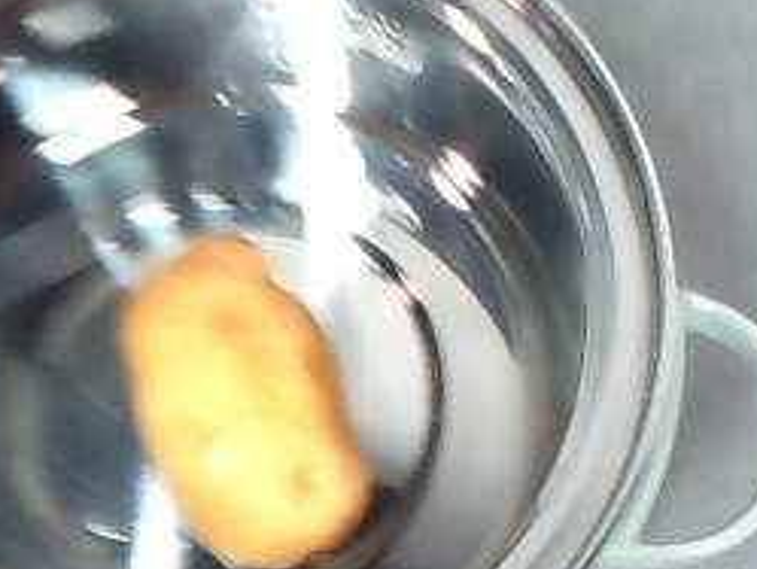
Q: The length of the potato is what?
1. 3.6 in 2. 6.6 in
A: 1.
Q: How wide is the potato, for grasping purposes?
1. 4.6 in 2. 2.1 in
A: 2.
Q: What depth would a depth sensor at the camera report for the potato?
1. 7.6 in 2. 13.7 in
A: 2.
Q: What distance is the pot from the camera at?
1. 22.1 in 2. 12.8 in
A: 2.
